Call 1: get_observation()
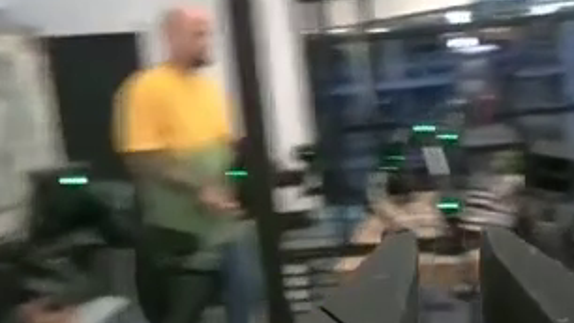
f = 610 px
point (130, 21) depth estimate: 371 centimeters
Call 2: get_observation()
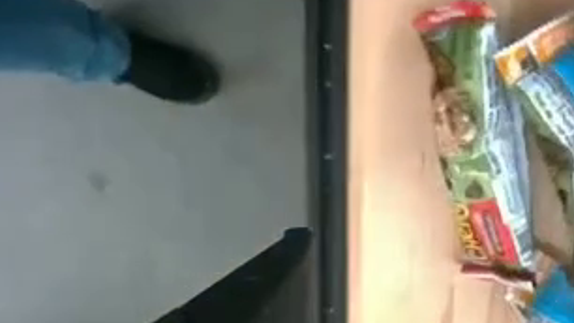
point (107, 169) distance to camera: 116 centimeters
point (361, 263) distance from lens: 30 centimeters
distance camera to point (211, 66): 106 centimeters
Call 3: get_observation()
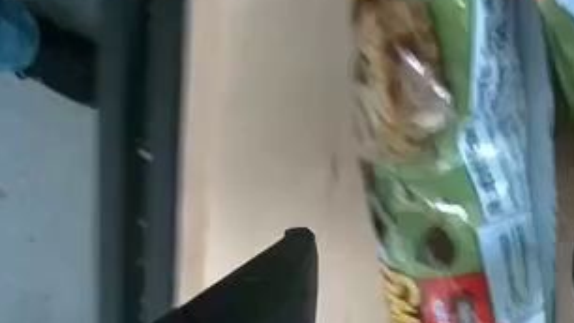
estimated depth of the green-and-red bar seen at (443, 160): 11 centimeters
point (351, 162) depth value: 13 centimeters
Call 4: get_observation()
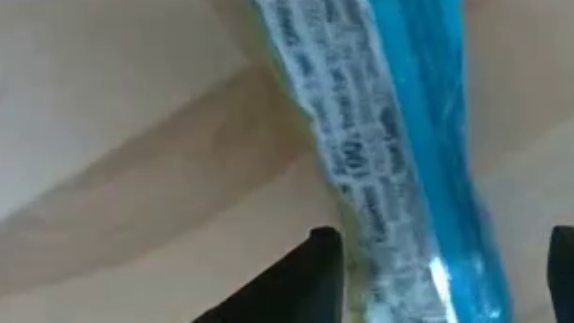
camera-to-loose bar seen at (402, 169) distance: 10 centimeters
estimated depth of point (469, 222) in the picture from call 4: 11 centimeters
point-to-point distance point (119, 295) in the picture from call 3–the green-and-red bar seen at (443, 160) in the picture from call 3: 9 centimeters
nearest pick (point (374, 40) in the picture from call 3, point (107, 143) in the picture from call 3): Point (374, 40) in the picture from call 3
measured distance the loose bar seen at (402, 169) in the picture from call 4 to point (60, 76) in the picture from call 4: 7 centimeters
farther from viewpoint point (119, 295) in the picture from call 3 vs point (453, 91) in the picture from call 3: Point (119, 295) in the picture from call 3
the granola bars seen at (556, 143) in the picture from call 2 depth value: 24 centimeters
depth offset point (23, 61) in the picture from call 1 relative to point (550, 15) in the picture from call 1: -109 centimeters
